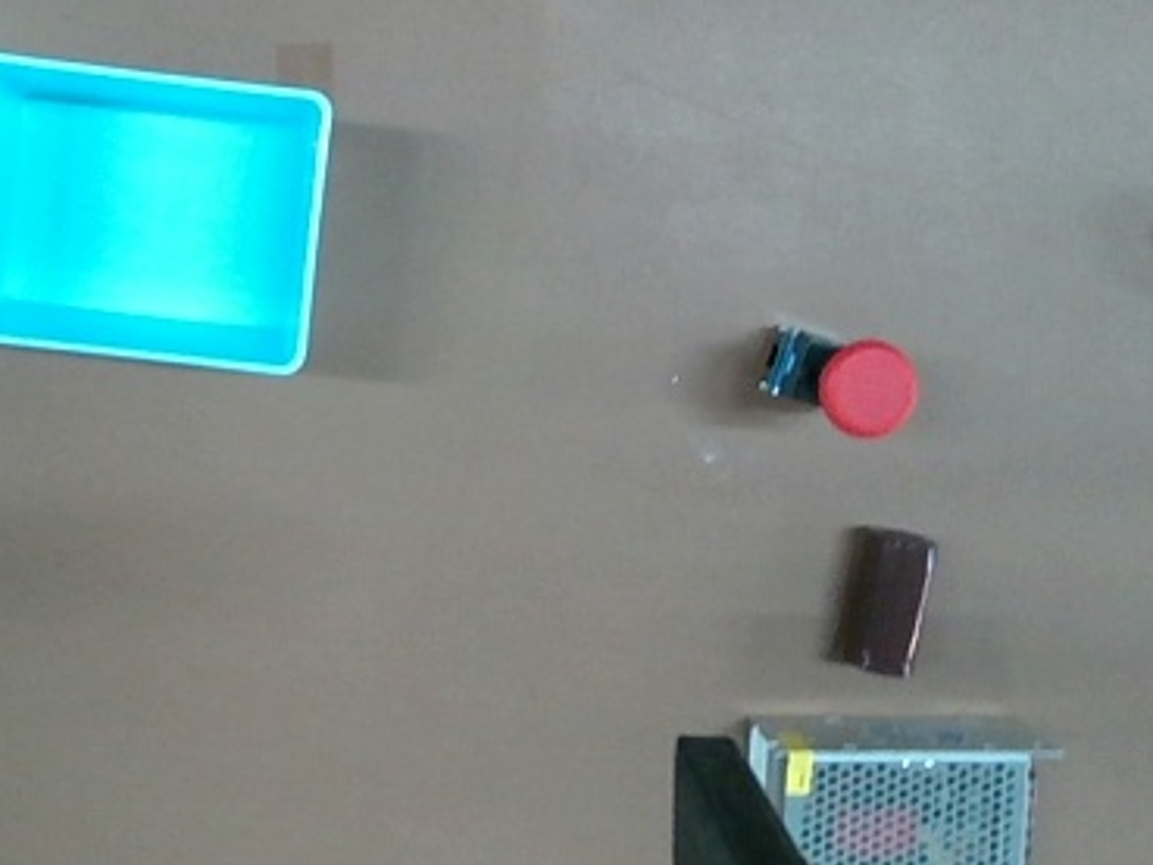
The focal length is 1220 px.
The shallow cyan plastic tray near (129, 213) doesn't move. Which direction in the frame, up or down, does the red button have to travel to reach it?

up

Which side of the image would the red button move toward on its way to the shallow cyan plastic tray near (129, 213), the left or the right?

left

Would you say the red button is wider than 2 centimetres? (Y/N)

Y

